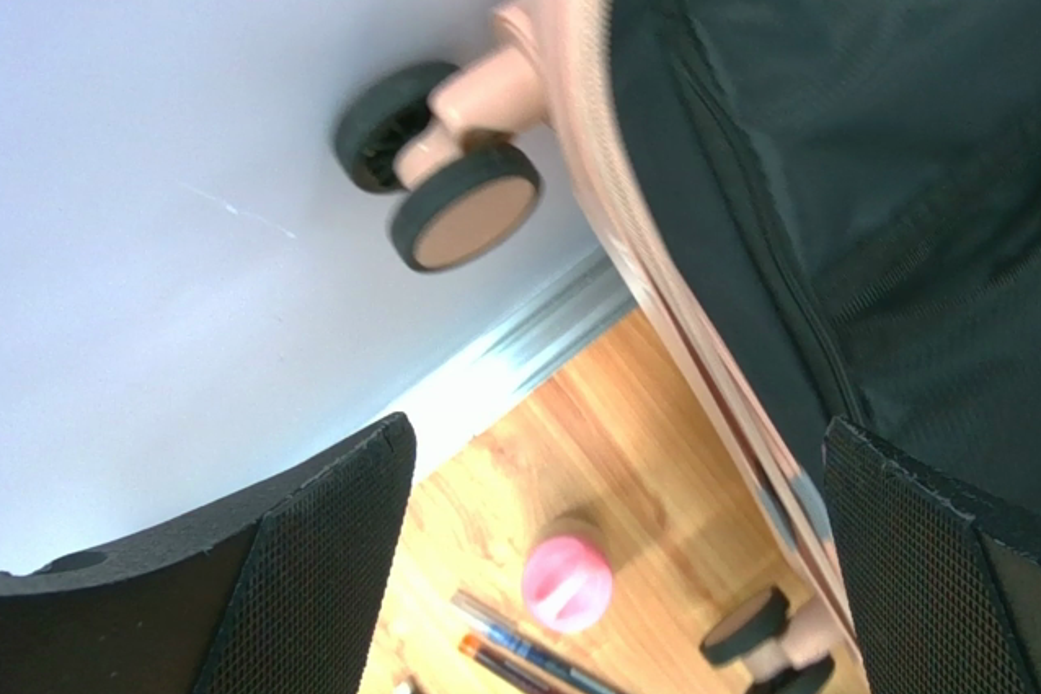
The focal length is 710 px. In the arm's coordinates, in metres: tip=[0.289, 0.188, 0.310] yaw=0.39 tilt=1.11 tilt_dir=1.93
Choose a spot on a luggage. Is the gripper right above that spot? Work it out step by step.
Luggage: at (937, 152)
Going straight down, the gripper lands at: (590, 477)
Gap right in the image ≈ 0.122 m
Gap up in the image ≈ 0.112 m
Image right, in the arm's axes = (cos(yaw), sin(yaw)) = (cos(0.39), sin(0.39)) = (0.925, 0.380)
Image up, in the arm's axes = (-sin(yaw), cos(yaw)) = (-0.380, 0.925)
Move = gap right × image right + gap up × image up = 0.122 × (0.925, 0.380) + 0.112 × (-0.380, 0.925) = (0.070, 0.150) m
Goal = tip + move = (0.289, 0.188) + (0.070, 0.150) = (0.359, 0.338) m
Length of the move = √(0.070² + 0.150²) = 0.166 m
Lined up (within 0.02 m)? 0.166 ≥ 0.02, so no
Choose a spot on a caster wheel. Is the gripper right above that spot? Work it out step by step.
Caster wheel: at (759, 619)
Going straight down, the gripper lands at: (590, 477)
Gap right in the image ≈ 0.084 m
Gap up in the image ≈ -0.071 m
Image right, in the arm's axes = (cos(yaw), sin(yaw)) = (cos(0.39), sin(0.39)) = (0.925, 0.380)
Image up, in the arm's axes = (-sin(yaw), cos(yaw)) = (-0.380, 0.925)
Move = gap right × image right + gap up × image up = 0.084 × (0.925, 0.380) + (-0.071) × (-0.380, 0.925) = (0.105, -0.034) m
Goal = tip + move = (0.289, 0.188) + (0.105, -0.034) = (0.394, 0.154) m
Length of the move = √(0.105² + (-0.034)²) = 0.110 m
Lined up (within 0.02 m)? 0.110 ≥ 0.02, so no
